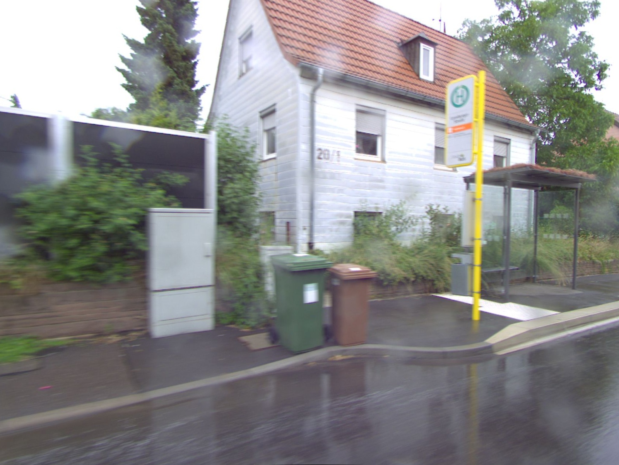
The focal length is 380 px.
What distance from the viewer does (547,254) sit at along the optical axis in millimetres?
10639

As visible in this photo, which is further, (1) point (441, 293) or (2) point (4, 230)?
(1) point (441, 293)

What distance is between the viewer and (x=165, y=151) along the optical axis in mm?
5256

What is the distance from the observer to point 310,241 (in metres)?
8.70

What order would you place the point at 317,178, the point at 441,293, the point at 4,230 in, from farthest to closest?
1. the point at 317,178
2. the point at 441,293
3. the point at 4,230

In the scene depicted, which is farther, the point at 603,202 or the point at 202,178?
the point at 603,202

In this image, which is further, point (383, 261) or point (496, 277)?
point (496, 277)

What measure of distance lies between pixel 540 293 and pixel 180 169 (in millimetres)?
7565

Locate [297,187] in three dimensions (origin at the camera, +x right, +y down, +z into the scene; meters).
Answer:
(-0.27, -0.97, 8.53)

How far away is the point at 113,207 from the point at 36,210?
2.93ft

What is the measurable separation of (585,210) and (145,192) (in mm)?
16088

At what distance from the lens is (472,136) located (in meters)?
5.83

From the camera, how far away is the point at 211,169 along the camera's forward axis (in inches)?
225

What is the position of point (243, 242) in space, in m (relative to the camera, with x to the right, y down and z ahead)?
(-0.97, 0.14, 5.68)

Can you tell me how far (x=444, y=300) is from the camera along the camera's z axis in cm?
772

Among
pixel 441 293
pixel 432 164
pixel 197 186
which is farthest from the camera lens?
pixel 432 164

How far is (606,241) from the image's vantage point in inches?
581

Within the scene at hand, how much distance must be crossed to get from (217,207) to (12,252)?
2.68 meters

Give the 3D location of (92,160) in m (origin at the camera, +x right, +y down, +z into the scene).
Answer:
(-2.69, -0.85, 4.80)

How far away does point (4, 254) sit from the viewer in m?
4.39

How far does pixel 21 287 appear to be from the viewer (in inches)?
170

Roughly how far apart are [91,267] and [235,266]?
6.01ft

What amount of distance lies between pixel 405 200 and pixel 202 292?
22.8 ft
